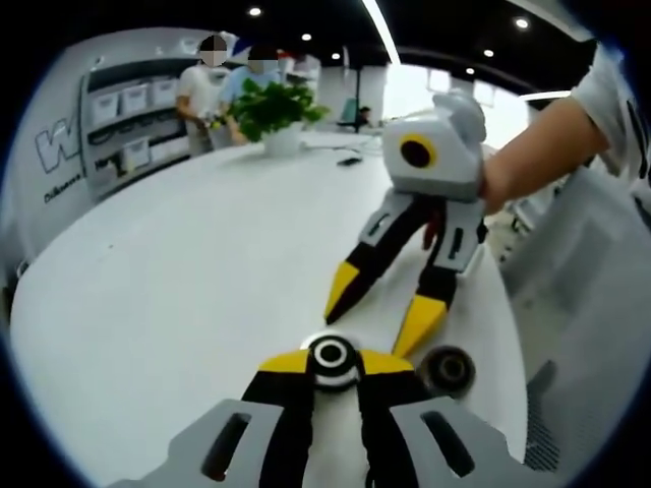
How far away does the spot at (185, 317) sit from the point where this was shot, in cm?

15.6 centimetres

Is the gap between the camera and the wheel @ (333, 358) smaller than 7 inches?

Yes

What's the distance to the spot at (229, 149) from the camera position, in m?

1.014 metres

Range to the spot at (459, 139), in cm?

11.5 centimetres

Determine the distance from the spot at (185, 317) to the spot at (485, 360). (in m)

0.260 metres

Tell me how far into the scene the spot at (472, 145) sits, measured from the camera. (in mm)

122 millimetres

